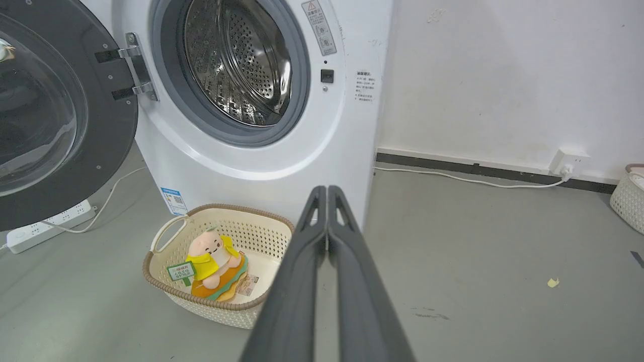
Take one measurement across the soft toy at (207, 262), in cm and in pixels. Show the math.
True span: about 14.0 cm
Edges: (187, 257), (245, 271)
Span in the image = sqrt((245 - 187)^2 + (271 - 257)^2) = 60 px
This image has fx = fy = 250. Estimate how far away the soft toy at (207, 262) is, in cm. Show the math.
Depth = focal length * true span / span in the image = 250 * 14.0 / 60 = 58.3 cm
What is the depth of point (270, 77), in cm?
82.6
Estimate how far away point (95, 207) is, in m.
0.866
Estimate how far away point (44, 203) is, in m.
0.466
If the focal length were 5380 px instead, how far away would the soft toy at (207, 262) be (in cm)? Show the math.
Depth = focal length * true span / span in the image = 5380 * 14.0 / 60 = 1255.3 cm
